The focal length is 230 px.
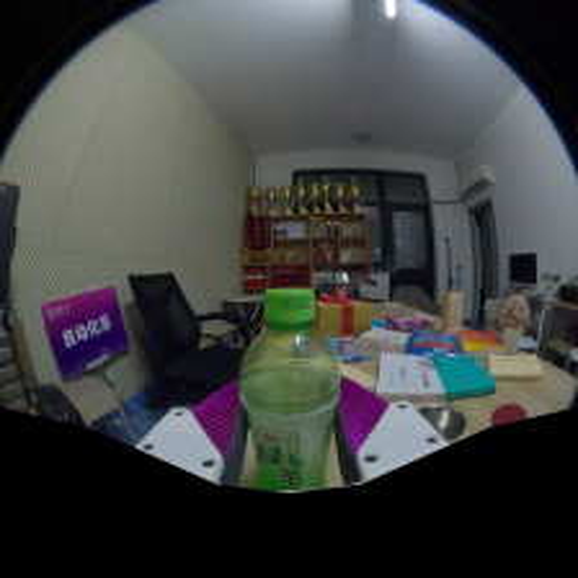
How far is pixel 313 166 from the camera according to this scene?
3180 mm

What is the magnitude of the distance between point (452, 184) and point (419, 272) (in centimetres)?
184.0

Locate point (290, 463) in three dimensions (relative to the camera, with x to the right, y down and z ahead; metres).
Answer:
(0.000, 0.098, 0.098)

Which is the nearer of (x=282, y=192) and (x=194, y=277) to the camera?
(x=194, y=277)

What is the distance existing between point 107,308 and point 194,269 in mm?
1074

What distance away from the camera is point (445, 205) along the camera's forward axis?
2.940 m

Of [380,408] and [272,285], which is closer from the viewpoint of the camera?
[380,408]

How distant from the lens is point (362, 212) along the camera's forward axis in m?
3.006

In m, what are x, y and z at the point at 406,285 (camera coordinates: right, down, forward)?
(1.785, -0.040, 3.154)

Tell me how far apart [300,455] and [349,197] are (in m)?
3.400

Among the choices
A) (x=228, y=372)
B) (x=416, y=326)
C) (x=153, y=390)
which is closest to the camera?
(x=416, y=326)

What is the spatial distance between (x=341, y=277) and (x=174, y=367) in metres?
2.513

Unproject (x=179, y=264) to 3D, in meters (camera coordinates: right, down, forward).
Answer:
(-0.954, -0.200, 1.767)

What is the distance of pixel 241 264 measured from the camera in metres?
3.104

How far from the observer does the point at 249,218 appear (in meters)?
3.151

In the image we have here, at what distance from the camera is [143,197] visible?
1.241m

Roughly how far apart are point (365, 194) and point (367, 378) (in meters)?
3.348

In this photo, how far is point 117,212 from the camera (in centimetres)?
102.8

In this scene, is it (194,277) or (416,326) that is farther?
(194,277)

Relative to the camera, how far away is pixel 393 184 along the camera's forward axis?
307.9 cm

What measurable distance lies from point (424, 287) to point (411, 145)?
7.658 ft

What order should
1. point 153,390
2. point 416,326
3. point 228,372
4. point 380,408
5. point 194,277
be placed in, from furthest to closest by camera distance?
point 194,277 → point 153,390 → point 228,372 → point 416,326 → point 380,408

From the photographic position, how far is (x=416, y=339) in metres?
0.584
